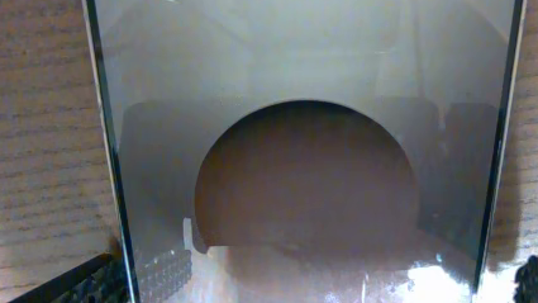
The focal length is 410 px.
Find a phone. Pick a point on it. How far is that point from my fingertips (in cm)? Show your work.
Where the fingertips would meet: pixel (323, 279), depth ≈ 9.5 cm
Phone: pixel (305, 52), depth ≈ 8.2 cm
Ahead = object depth - fingertip depth = 8.2 - 9.5 = -1.3 cm
Right of the fingertips ≈ -0.3 cm
Down from the fingertips ≈ -5.0 cm
Distance = √(ahead² + right² + down²) = √((-1.3)² + (-0.3)² + (-5.0)²) = 5.2 cm
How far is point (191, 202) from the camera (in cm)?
9.1
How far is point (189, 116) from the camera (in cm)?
8.5
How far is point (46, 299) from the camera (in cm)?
7.1
